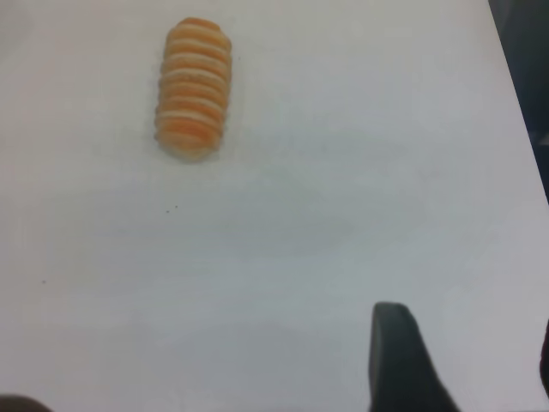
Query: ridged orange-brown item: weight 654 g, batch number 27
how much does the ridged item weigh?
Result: the ridged orange-brown item weighs 654 g.
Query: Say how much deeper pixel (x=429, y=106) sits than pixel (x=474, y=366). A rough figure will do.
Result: Just about 11 centimeters.
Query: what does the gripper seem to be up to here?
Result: probably reaching to pick something up
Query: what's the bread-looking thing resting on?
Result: it's resting on a plain white surface.
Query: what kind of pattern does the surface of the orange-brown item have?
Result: raised ridges across it
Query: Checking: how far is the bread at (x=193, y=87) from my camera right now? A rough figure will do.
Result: I'd estimate 46 centimeters.
